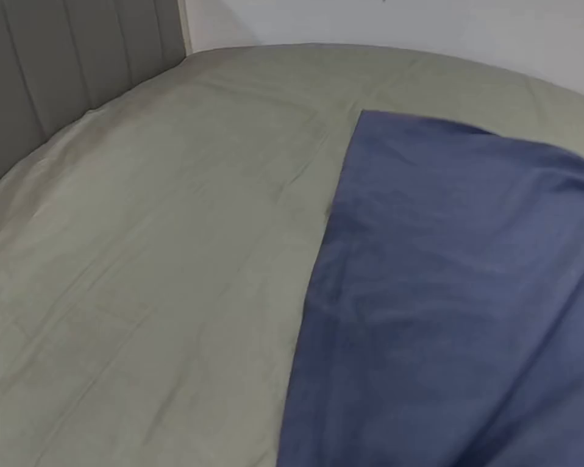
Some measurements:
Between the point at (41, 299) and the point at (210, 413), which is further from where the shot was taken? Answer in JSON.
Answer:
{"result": "point at (41, 299)"}
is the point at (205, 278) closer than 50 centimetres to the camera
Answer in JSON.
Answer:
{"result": true}
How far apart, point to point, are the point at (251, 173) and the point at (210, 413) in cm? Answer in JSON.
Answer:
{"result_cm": 23.0}
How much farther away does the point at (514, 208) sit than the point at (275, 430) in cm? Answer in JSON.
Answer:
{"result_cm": 13.3}
